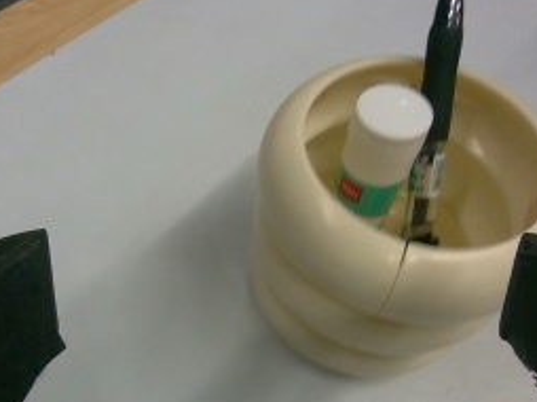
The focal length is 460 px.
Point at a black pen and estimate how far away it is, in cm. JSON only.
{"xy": [445, 34], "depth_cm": 15.1}
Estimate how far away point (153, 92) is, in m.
0.296
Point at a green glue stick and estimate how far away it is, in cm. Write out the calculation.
Location: (392, 119)
Endpoints: (348, 136), (411, 166)
Span in pixels = √((411 − 348)² + (166 − 136)²) = 70 px
Actual span ≈ 2.4 cm
Distance from the camera = focal length × actual span ÷ span in pixels = 460 × 2.4 ÷ 70 = 15.8 cm
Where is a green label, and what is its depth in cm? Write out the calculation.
Location: (364, 197)
Endpoints: (334, 185), (389, 203)
Span in pixels = √((389 − 334)² + (203 − 185)²) = 58 px
Actual span ≈ 2.1 cm
Distance from the camera = focal length × actual span ÷ span in pixels = 460 × 2.1 ÷ 58 = 16.7 cm
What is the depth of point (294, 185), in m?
0.140
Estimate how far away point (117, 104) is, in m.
0.290
